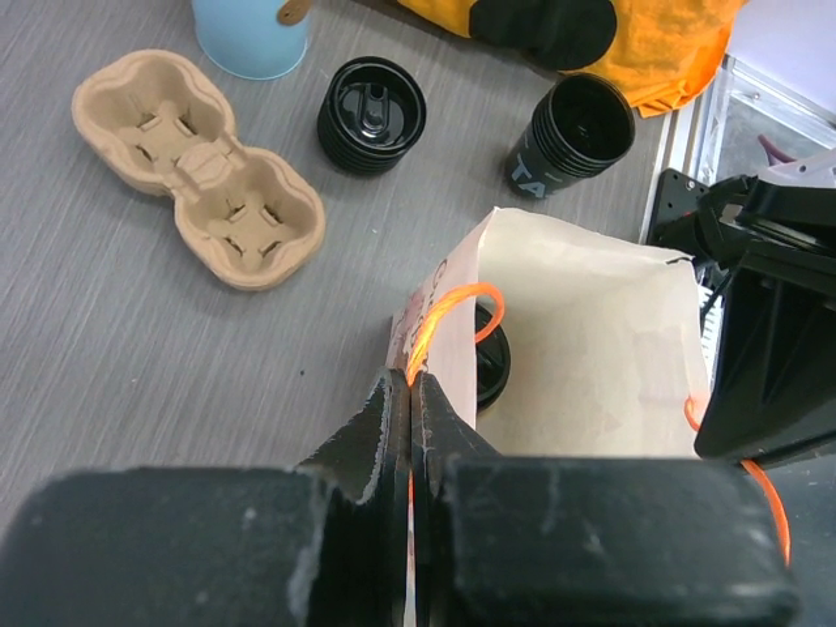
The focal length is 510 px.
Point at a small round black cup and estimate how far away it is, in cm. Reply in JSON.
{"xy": [372, 111], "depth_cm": 46.5}
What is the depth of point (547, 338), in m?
0.384
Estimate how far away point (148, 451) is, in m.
0.421
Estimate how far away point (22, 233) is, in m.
0.422
